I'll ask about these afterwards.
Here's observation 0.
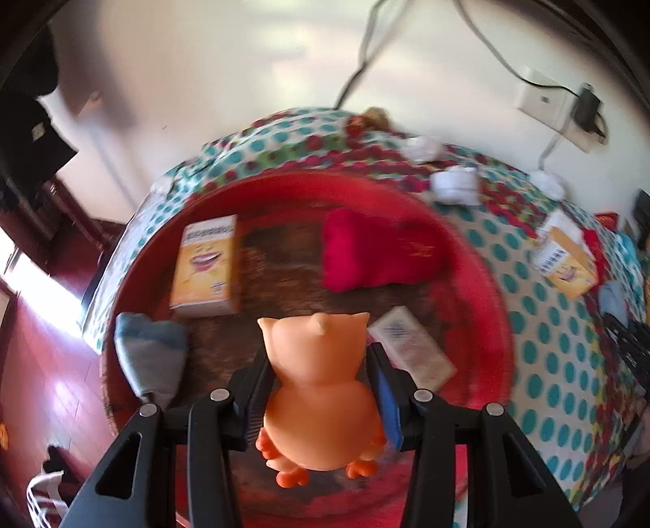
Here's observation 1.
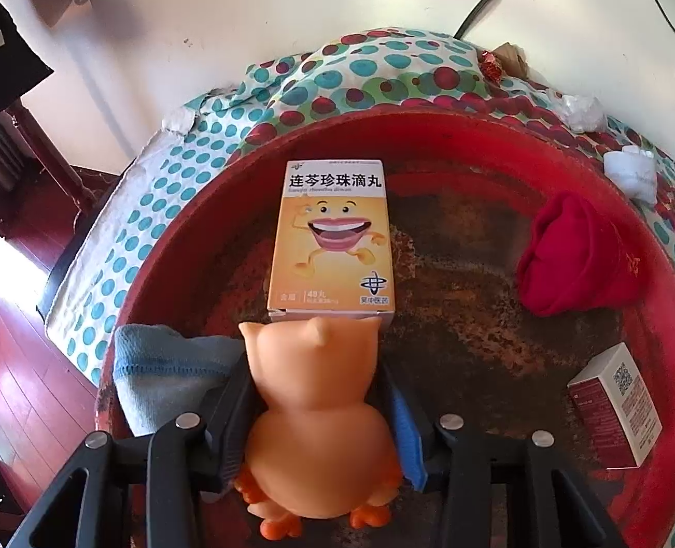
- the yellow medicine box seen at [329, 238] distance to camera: 13.8 centimeters
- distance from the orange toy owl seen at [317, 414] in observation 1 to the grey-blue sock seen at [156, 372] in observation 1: 5.9 centimeters
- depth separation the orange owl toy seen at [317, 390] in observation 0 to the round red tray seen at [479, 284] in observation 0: 8.5 centimeters
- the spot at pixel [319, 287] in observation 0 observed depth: 21.0 centimeters
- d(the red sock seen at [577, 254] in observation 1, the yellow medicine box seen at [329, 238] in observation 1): 11.5 centimeters
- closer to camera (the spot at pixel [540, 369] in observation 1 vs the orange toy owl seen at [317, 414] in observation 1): The orange toy owl seen at [317, 414] in observation 1
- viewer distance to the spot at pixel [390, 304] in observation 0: 20.1 centimeters
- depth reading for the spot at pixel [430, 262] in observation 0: 19.0 centimeters
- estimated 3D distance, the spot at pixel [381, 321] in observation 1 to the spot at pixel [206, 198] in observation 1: 10.0 centimeters
